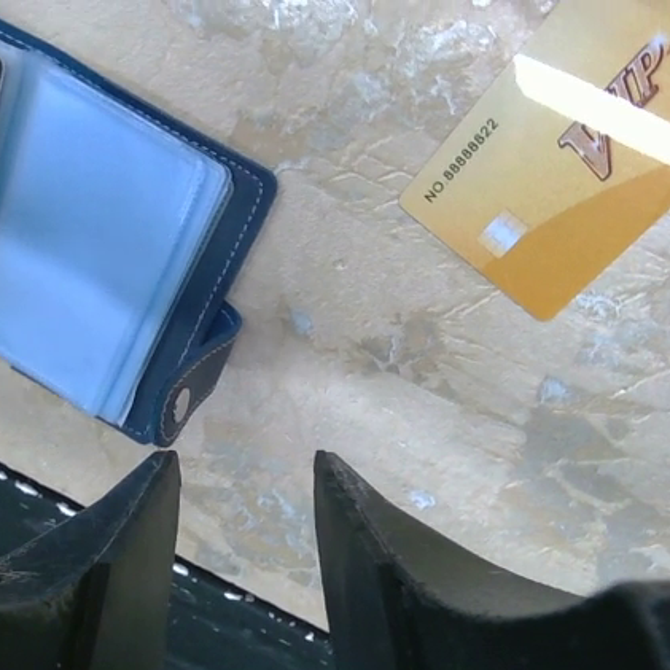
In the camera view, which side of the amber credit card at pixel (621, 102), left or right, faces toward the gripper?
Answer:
left
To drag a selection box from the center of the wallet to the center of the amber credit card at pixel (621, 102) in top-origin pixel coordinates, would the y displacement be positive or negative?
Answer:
negative
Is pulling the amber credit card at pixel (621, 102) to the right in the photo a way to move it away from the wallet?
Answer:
yes
